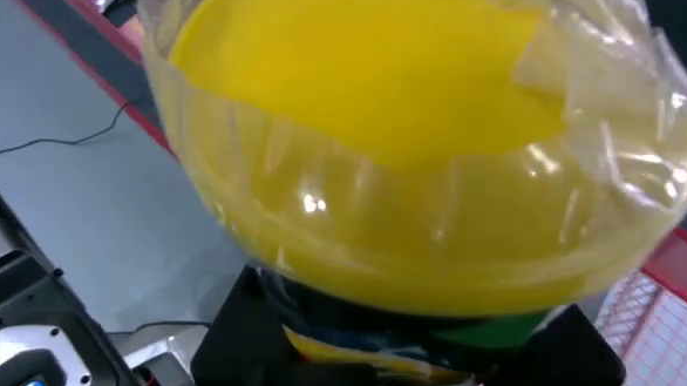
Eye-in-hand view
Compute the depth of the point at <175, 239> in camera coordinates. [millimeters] 1223mm
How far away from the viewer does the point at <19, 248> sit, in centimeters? 43.0cm
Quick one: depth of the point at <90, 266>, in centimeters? 120.7cm
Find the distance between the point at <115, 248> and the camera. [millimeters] 1231mm
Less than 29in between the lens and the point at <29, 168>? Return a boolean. False
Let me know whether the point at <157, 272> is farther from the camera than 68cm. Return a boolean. True
